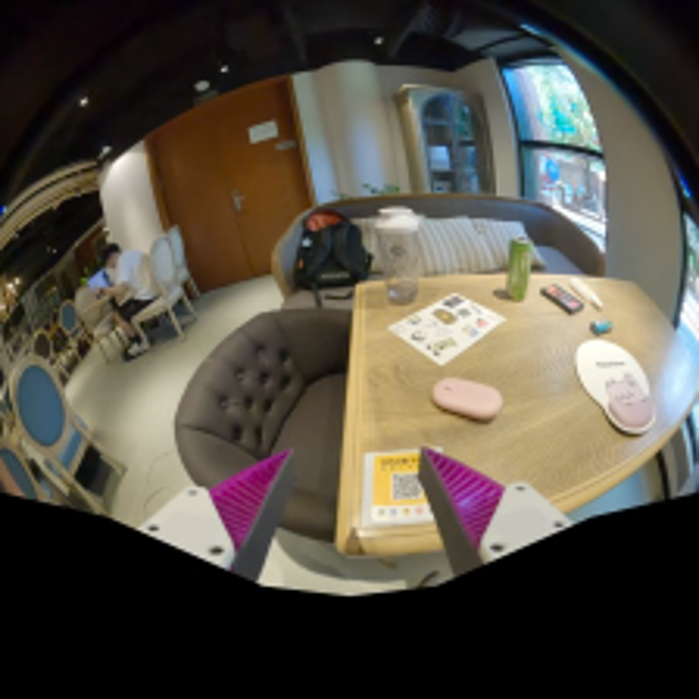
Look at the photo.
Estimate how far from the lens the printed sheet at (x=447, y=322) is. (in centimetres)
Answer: About 52.9 centimetres.
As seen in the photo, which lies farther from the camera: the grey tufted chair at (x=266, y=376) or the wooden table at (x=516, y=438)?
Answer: The grey tufted chair.
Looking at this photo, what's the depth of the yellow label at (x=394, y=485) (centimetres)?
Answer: About 29.4 centimetres.
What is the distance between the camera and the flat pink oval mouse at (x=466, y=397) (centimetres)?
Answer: About 35.7 centimetres.
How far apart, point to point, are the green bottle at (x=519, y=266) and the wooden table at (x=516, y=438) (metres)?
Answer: About 0.401 metres.
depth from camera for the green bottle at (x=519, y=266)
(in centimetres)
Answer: About 51.0 centimetres.
